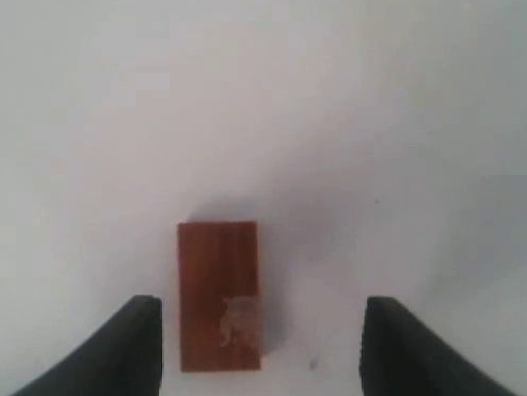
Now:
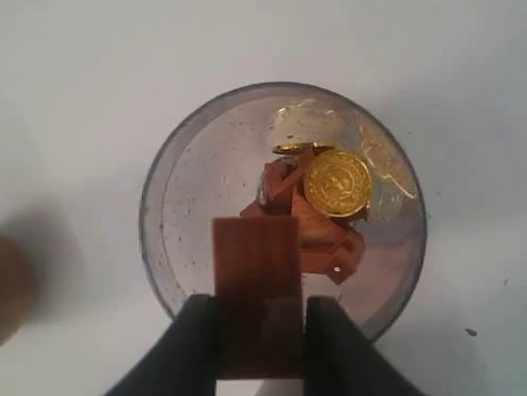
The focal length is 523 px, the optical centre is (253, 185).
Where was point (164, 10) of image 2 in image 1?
out of view
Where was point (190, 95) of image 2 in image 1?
out of view
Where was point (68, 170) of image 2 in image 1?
out of view
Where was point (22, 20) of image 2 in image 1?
out of view
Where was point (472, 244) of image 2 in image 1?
out of view
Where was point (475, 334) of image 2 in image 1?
out of view
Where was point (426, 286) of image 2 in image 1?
out of view
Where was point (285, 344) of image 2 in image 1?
moved
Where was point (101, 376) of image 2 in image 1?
out of view
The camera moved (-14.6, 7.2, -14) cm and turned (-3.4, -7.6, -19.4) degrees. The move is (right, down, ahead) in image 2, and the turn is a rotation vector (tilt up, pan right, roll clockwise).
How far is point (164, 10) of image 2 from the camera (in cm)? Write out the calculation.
Match in image 1: out of view, so can't triangulate
Depth by eye ≈ 31.6 cm
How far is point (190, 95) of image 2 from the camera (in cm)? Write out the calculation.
Match in image 1: out of view, so can't triangulate
Depth by eye ≈ 31.3 cm
